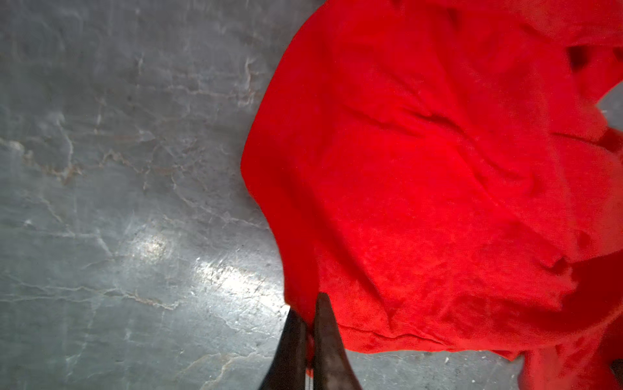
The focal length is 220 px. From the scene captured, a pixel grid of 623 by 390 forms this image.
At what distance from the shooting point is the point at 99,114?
10.0 cm

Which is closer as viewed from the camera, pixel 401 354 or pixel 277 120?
pixel 277 120

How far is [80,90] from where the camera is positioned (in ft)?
0.32

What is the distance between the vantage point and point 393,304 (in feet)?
0.54

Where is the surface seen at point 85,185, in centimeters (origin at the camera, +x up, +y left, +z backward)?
(0.0, 10.6, -10.2)

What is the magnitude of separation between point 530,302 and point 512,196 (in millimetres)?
97

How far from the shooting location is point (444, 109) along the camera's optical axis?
0.461 feet

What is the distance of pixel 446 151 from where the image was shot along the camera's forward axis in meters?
0.15

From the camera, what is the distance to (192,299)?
0.409 feet

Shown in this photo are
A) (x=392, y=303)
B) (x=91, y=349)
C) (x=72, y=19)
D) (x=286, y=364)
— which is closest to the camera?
(x=286, y=364)

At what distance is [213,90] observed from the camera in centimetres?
11.2

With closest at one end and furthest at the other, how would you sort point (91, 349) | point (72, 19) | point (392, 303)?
point (72, 19) → point (91, 349) → point (392, 303)

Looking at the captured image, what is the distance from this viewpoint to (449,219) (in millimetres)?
162

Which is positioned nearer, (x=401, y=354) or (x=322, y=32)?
(x=322, y=32)

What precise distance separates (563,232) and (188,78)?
0.871 feet

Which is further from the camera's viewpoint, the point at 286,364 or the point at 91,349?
the point at 91,349

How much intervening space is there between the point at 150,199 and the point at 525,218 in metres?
0.25

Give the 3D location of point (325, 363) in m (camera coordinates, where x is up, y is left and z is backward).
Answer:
(-0.043, -0.004, -0.057)

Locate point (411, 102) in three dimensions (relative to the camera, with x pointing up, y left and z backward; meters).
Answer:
(0.048, -0.062, -0.136)

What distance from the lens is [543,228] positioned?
0.16 m

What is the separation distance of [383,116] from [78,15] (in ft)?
0.50

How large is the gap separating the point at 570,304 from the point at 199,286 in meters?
0.29
